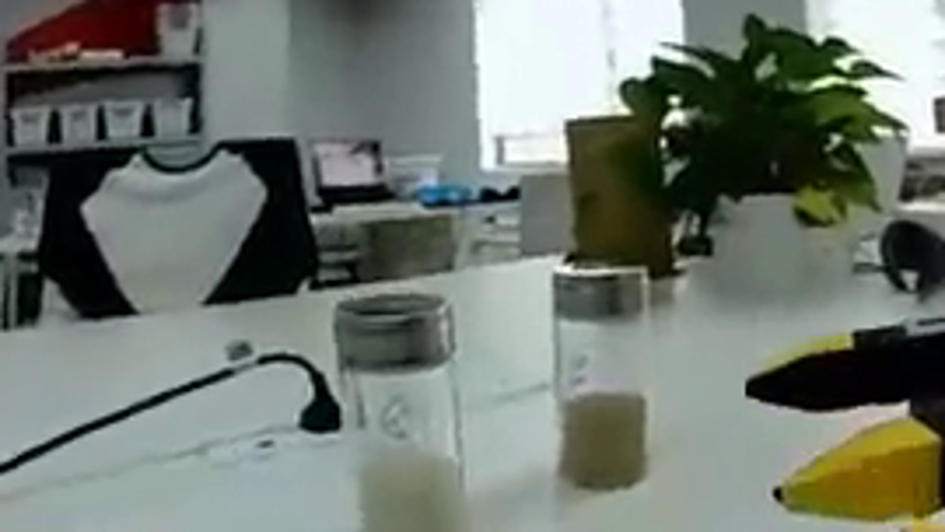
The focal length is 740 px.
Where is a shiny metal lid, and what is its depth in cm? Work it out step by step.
Pixel: (383, 334)
Edges: (337, 330), (453, 330)
Apparent size = 453 − 337 = 116 px
Actual size ≈ 5.0 cm
Depth = focal length × actual size / apparent size = 740 × 5.0 / 116 = 31.9 cm
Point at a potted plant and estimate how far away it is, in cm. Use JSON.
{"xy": [771, 127], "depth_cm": 88.5}
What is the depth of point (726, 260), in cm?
93.6
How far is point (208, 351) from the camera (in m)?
0.744
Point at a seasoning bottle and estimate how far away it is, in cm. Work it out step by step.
Pixel: (600, 351)
Edges: (554, 376), (645, 376)
Apparent size = 645 − 554 = 91 px
Actual size ≈ 5.0 cm
Depth = focal length × actual size / apparent size = 740 × 5.0 / 91 = 40.7 cm
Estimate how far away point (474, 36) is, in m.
4.455
